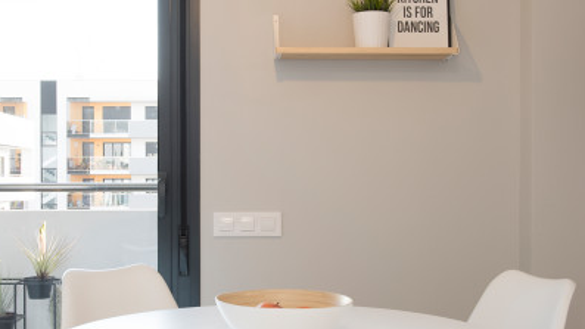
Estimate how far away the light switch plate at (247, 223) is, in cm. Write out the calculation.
Edge pixels: (212, 224), (281, 224)
Actual size ≈ 25.2 cm
Apparent size = 281 − 212 = 69 px
Focal length ≈ 880 px
Depth = focal length × actual size ÷ apparent size = 880 × 25.2 ÷ 69 = 321.4 cm
